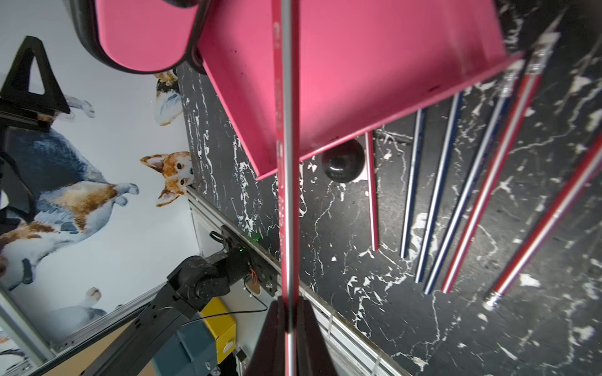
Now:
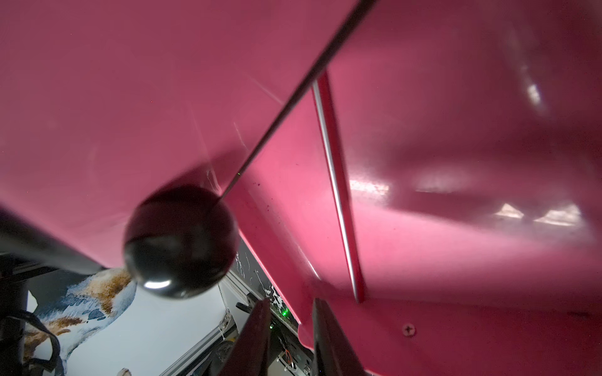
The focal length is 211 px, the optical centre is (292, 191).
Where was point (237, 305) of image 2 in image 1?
[211, 233]
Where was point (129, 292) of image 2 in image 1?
[104, 213]
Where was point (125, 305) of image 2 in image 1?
[99, 225]
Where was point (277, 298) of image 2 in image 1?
[249, 223]
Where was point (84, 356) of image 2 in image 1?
[54, 267]
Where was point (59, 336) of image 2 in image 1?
[30, 239]
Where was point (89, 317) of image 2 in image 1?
[62, 228]
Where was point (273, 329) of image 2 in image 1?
[241, 250]
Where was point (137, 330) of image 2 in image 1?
[109, 253]
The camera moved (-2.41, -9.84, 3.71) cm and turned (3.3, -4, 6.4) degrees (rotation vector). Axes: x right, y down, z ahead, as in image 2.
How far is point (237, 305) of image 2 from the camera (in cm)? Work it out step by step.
Match in image 1: (211, 233)
Lens distortion: small, but non-square pixels can throw off triangulation
Depth by eye ≈ 48.6 cm
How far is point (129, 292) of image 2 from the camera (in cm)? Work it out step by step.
Match in image 1: (104, 213)
Lens distortion: small, but non-square pixels can throw off triangulation
Depth by eye ≈ 51.3 cm
